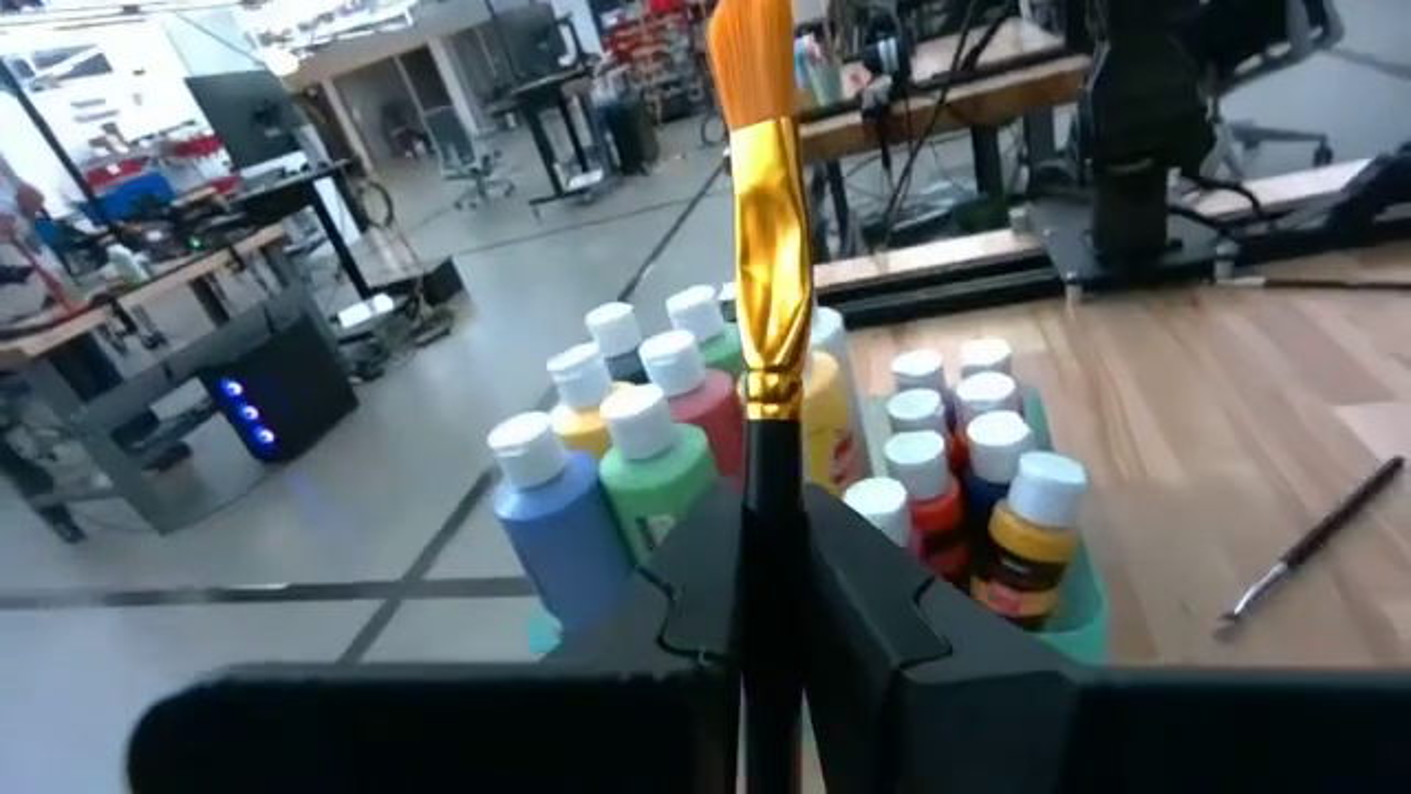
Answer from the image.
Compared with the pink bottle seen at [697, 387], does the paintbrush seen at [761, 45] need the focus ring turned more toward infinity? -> no
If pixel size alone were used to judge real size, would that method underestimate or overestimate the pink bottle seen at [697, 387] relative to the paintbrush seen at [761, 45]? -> underestimate
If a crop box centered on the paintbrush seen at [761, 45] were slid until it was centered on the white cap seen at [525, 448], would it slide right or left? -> left
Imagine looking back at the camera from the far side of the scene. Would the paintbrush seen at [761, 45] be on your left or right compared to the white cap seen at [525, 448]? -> left
